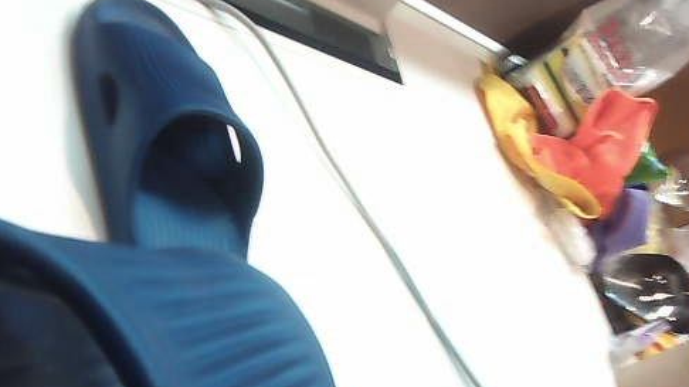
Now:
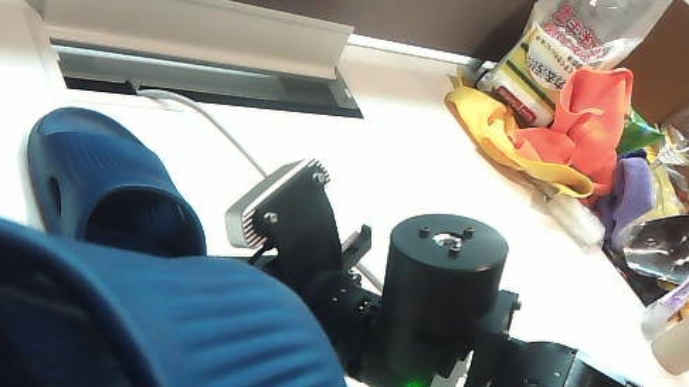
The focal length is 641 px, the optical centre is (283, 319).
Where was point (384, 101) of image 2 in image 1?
[422, 70]
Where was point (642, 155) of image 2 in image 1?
[644, 188]
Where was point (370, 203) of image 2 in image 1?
[401, 179]
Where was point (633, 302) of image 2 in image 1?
[603, 329]
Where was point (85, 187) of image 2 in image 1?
[154, 101]
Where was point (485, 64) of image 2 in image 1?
[512, 57]
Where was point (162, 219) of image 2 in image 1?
[210, 151]
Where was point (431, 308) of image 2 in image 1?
moved
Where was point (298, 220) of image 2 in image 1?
moved
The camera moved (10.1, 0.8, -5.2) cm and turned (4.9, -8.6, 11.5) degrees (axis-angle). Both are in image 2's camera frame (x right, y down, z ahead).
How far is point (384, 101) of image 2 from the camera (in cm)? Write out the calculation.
In image 1: (422, 70)
Lens distortion: small
Corrected for the turn = (422, 70) rotated by (-4.9, 8.6, -11.5) degrees = (472, 91)
Disparity in x = 472 - 384 = 88 px
Pixels from centre = 472 - 283 = 189 px
Depth = (focal length * move right - pixels from centre * move ahead) / disparity = (641 * 10.1 - 189 * (-5.2)) / 88 = (6474.1 - (-982.8)) / 88 = 7456.9 / 88 = 84.7 cm
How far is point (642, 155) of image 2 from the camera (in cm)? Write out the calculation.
In image 1: (644, 188)
Lens distortion: small
Corrected for the turn = (644, 188) rotated by (-4.9, 8.6, -11.5) degrees = (742, 149)
Disparity in x = 742 - 642 = 100 px
Pixels from centre = 742 - 283 = 459 px
Depth = (focal length * move right - pixels from centre * move ahead) / disparity = (641 * 10.1 - 459 * (-5.2)) / 100 = (6474.1 - (-2386.8)) / 100 = 8860.9 / 100 = 88.6 cm
